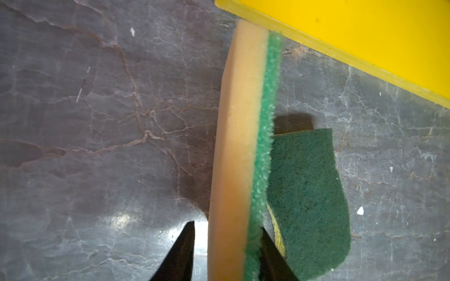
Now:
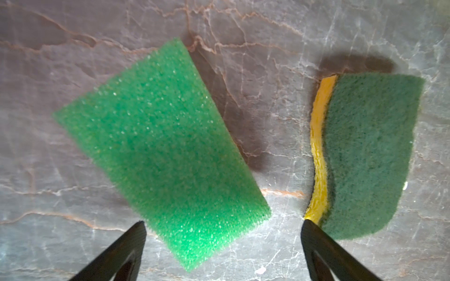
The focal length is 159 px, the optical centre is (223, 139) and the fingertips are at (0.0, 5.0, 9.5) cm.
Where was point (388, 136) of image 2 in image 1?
[313, 179]
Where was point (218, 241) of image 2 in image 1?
out of view
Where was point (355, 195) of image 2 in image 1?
[302, 235]
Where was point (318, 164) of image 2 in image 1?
[269, 210]
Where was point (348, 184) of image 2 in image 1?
[293, 227]
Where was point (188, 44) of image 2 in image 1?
[140, 138]
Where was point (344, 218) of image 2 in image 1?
[299, 259]
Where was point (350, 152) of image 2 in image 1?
[285, 199]
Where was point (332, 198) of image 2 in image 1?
[284, 242]
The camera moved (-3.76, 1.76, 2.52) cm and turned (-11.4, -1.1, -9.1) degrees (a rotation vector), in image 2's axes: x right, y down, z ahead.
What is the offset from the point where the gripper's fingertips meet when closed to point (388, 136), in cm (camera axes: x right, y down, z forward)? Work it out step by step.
Same point in image 1: (313, 179)
Lens distortion: small
Corrected for the turn = (313, 179) rotated by (11.4, 1.1, 9.1) degrees = (309, 160)
Disparity in x = 309 - 388 = -79 px
Pixels from centre = 309 - 223 = 86 px
Depth = (focal length * move right - pixels from centre * move ahead) / disparity = (159 * (-3.76) - 86 * 2.52) / (-79) = (-597.84 - 216.72) / (-79) = -814.56 / (-79) = 10.3 cm
Right of the camera = (x - centre x) * depth / focal length = (388 - 223) * 10.3 / 159 = 10.7 cm
Down from the camera = (y - centre y) * depth / focal length = (136 - 139) * 10.3 / 159 = -0.2 cm
Offset = (right, down, depth) - fingertips = (10.7, -0.2, 10.3) - (0.0, 5.0, 9.5) = (10.7, -5.2, 0.8) cm
Would the fingertips close on that exact spot? no
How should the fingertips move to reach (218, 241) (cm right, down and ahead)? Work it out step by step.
Same point in image 1: out of view, so can't triangulate
Depth by eye ≈ 10.0 cm
Right of the camera ≈ -0.3 cm
Down from the camera ≈ 6.1 cm
Offset = (right, down, depth) - fingertips = (-0.3, 6.1, 10.0) - (0.0, 5.0, 9.5) = (-0.3, 1.1, 0.5) cm
Would the fingertips close on that exact spot? maybe
